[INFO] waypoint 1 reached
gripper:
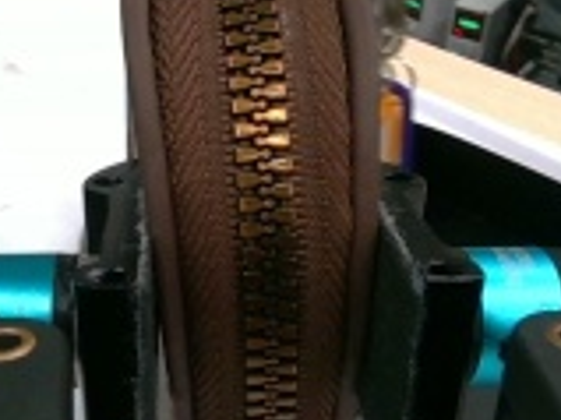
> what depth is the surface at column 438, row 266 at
The depth is 8.6 cm.
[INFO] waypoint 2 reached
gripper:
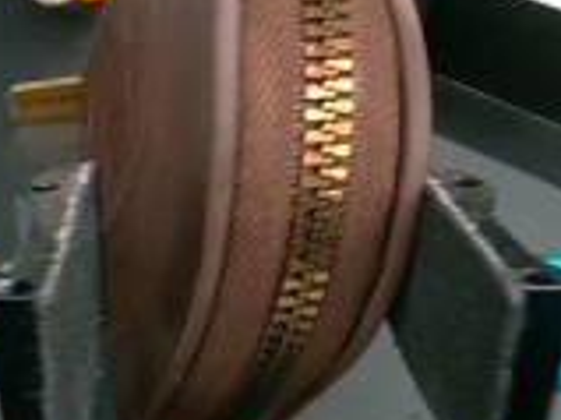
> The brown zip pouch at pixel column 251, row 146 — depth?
I'd say 8.6 cm.
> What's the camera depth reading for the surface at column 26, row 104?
19.2 cm, roughly.
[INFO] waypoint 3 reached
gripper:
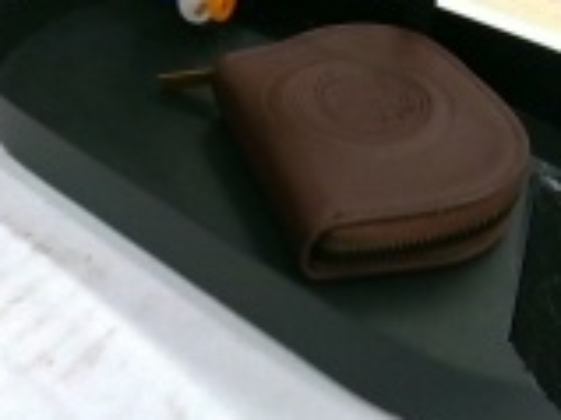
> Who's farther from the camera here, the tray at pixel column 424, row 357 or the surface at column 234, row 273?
The surface at column 234, row 273, it's more distant.
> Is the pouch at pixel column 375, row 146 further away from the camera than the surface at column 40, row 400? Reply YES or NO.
YES.
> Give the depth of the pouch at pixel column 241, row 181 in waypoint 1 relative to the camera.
I'd say 8.8 cm.
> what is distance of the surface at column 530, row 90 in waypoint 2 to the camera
Estimated at 20.0 cm.
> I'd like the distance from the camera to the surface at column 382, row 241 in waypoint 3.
Roughly 23.6 cm from the viewpoint.
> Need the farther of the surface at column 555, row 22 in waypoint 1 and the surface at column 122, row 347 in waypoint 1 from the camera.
It would be the surface at column 555, row 22 in waypoint 1.
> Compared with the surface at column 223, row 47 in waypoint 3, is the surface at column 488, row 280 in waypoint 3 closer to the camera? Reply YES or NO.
YES.
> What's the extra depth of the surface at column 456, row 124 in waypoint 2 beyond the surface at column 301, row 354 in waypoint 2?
Roughly 10.7 cm.
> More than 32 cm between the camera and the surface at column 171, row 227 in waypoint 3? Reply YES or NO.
NO.
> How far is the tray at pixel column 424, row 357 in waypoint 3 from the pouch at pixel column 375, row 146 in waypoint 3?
The distance is about 8.4 cm.
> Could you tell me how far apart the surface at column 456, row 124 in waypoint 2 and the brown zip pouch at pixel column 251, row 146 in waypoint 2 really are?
I get 12.6 cm.
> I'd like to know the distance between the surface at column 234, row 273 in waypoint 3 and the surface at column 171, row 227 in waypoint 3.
Approximately 2.6 cm.
